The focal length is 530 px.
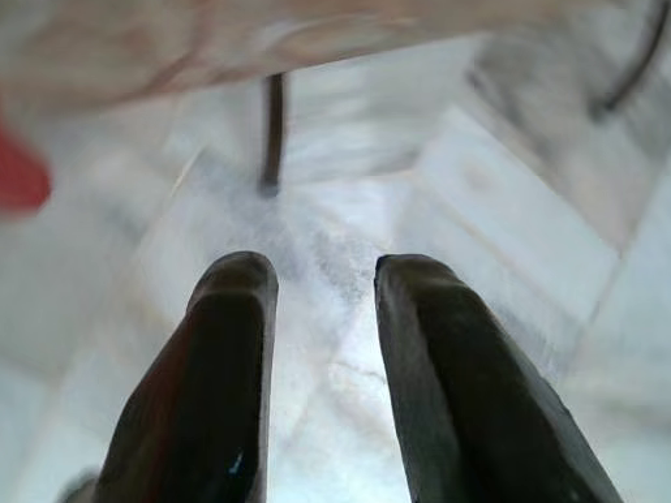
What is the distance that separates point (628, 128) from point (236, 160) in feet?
1.795

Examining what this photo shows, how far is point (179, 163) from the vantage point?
25.16 inches

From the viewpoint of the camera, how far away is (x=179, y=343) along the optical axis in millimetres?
66

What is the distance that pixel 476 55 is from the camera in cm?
71.4

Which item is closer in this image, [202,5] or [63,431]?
[202,5]

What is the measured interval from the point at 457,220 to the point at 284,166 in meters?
0.236

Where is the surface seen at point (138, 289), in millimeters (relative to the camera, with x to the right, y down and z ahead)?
(-239, 46, 625)

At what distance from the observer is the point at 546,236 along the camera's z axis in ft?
2.332

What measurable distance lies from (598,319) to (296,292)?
0.404m

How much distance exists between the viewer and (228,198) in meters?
0.647

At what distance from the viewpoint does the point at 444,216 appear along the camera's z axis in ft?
2.268

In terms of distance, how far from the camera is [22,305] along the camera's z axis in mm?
599

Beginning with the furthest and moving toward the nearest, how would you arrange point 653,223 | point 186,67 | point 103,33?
point 653,223
point 186,67
point 103,33

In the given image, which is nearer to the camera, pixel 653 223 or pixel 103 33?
pixel 103 33

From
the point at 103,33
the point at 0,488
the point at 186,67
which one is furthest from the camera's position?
the point at 0,488

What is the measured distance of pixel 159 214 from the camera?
2.077 feet

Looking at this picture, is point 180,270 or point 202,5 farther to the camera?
point 180,270

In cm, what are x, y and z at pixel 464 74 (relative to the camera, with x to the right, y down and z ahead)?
(17.3, -23.9, 70.8)

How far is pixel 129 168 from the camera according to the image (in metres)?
0.630

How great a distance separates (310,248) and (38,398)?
36.5 centimetres

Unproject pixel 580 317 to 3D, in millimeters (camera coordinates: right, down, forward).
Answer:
(322, 86, 713)

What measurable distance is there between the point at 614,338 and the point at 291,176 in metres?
0.478

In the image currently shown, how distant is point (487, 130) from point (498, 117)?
25mm
